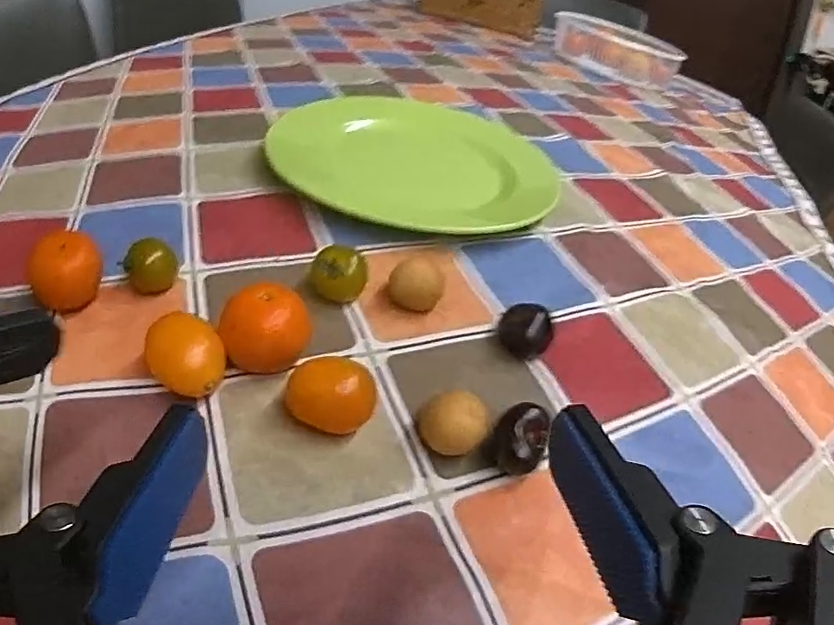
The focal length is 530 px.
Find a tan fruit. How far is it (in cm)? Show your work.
Location: (454, 421)
Edge pixels: (424, 442), (483, 403)
Size in pixels = sqrt((483 - 424)**2 + (442 - 403)**2) = 71 px
Physical size ~ 2.7 cm
Depth = focal length * physical size / size in pixels = 530 * 2.7 / 71 = 20.2 cm
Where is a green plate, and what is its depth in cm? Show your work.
Location: (401, 164)
Edge pixels: (264, 143), (559, 187)
Size in pixels = sqrt((559 - 264)**2 + (187 - 143)**2) = 298 px
Physical size ~ 21.4 cm
Depth = focal length * physical size / size in pixels = 530 * 21.4 / 298 = 38.1 cm
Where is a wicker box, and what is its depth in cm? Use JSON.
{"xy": [478, 0], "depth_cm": 96.9}
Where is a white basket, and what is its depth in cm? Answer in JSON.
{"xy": [607, 47], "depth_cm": 80.1}
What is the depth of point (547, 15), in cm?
122.6
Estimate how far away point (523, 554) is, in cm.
16.7
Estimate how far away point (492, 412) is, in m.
0.22
